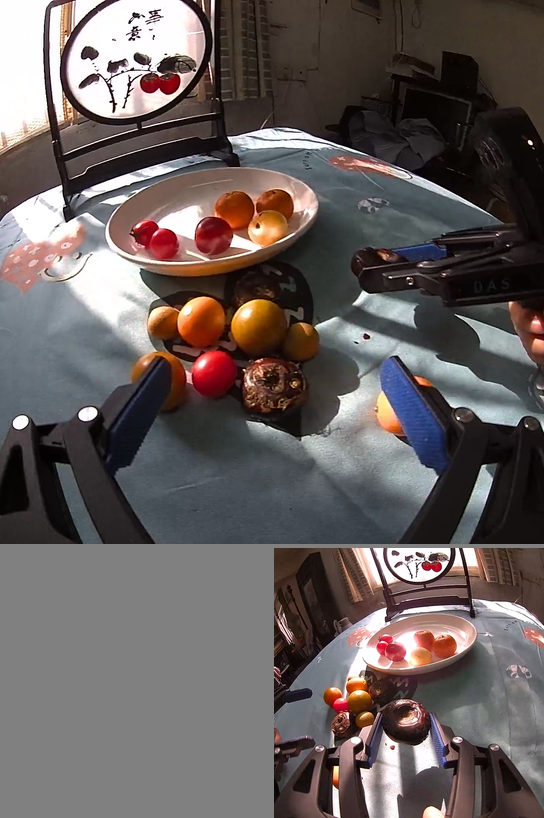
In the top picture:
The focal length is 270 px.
[INFO] required jaw opening for the dark shrivelled fruit at (x=274, y=385) (centimetres): 4.0
[INFO] sensor-to-light blue patterned cloth at (x=53, y=333) distance (centimetres): 19.0
